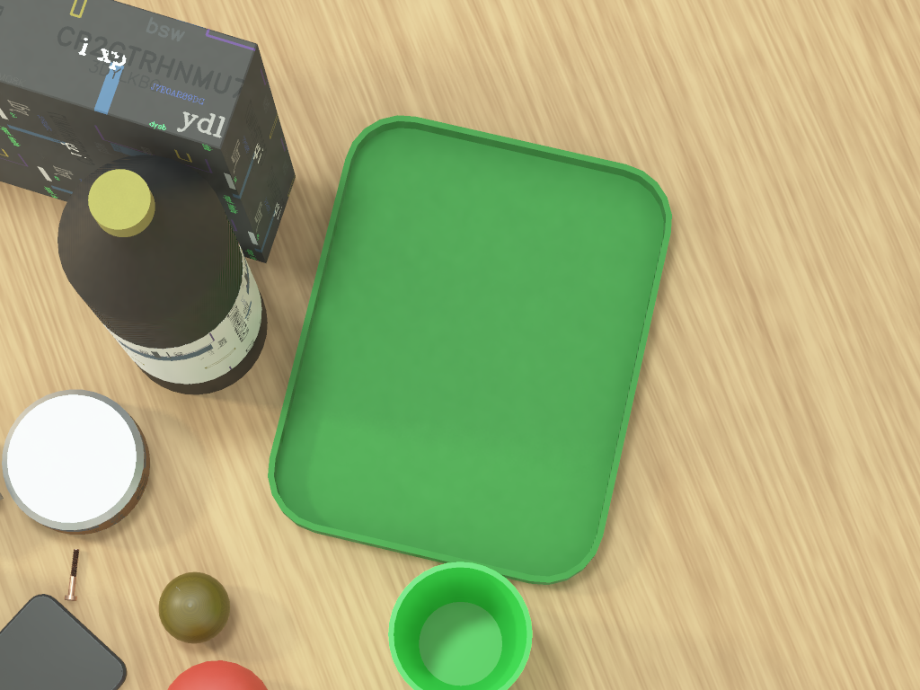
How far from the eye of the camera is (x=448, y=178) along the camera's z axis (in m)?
1.382

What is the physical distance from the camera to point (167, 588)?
1307 mm

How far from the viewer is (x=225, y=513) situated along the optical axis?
134.6 centimetres

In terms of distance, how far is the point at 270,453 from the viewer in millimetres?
1335

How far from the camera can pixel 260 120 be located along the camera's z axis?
1.202 meters

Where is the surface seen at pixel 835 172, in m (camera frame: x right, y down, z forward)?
(0.236, -0.108, 1.385)

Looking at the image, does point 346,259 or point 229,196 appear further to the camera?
point 346,259

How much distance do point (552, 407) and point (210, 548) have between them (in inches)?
8.86

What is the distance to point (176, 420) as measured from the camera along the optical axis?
4.452 ft

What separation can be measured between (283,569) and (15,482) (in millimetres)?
168

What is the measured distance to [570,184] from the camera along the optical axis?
4.531 ft

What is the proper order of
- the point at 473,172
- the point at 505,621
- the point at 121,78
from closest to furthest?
the point at 121,78, the point at 505,621, the point at 473,172

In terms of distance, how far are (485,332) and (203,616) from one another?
245mm

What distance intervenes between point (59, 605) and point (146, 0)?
1.267 feet

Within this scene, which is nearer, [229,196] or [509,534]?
[229,196]

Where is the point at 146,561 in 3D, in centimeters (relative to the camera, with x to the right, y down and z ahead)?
(-19.0, 13.2, 134.1)

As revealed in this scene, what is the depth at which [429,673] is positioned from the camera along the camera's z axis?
1315mm
